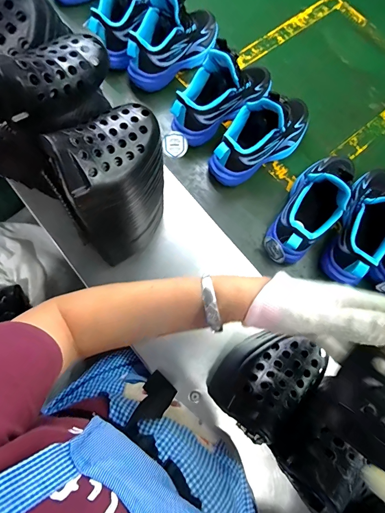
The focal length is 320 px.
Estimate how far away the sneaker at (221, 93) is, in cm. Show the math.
Opposite edges: (252, 67), (190, 146)
Physical span across the view ≈ 18.8 cm
Span in the image = sqrt((252 - 190)^2 + (146 - 67)^2) = 100 px
Distance from the camera = focal length * physical span / span in the image = 320 * 18.8 / 100 = 60.2 cm
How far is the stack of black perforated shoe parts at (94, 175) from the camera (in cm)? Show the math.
Opposite edges: (114, 107), (113, 266)
Physical span across the view ≈ 22.0 cm
Span in the image = sqrt((114 - 113)^2 + (266 - 107)^2) = 159 px
Distance from the camera = focal length * physical span / span in the image = 320 * 22.0 / 159 = 44.3 cm
